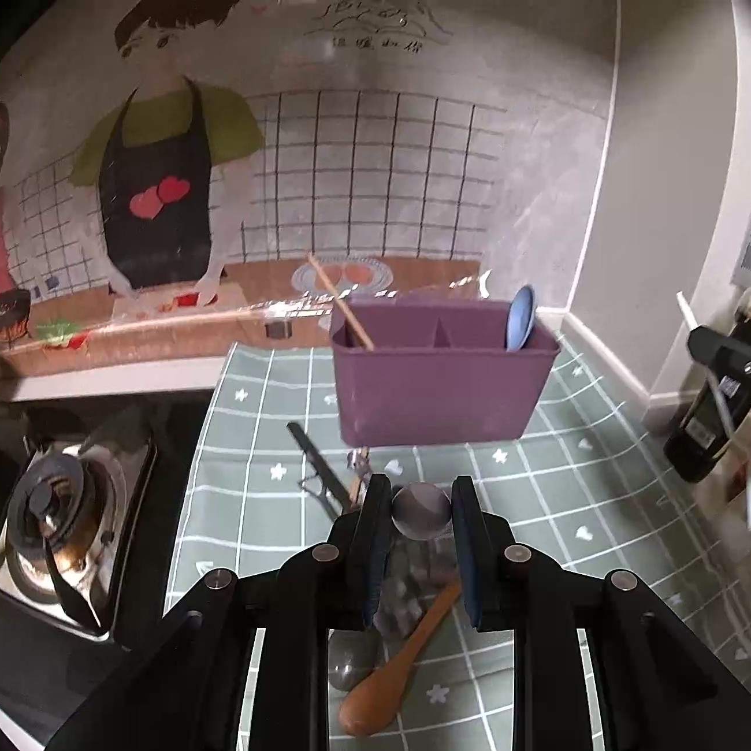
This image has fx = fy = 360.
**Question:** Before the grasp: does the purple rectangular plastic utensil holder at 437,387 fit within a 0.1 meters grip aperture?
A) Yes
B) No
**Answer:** B

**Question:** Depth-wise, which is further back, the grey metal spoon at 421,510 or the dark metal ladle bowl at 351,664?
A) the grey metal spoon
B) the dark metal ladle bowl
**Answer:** B

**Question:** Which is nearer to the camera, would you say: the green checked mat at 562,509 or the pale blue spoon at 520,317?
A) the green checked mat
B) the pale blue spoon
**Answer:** A

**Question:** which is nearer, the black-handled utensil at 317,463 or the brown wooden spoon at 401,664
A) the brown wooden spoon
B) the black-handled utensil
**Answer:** A

